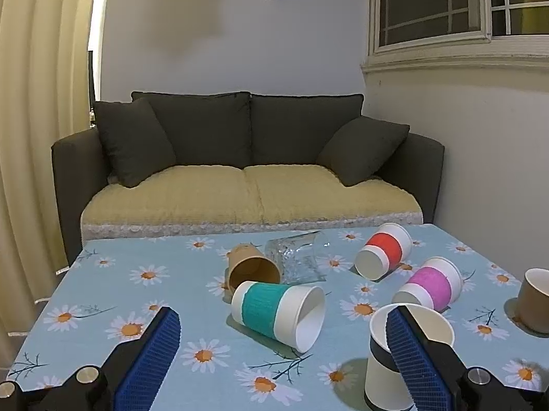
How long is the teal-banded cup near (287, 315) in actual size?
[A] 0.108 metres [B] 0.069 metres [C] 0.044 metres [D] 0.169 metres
A
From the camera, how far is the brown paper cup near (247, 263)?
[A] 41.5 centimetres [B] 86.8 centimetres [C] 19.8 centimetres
A
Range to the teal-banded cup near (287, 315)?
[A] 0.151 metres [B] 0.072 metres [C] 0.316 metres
C
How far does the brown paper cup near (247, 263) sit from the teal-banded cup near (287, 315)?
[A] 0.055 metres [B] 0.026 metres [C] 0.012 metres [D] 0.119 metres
D
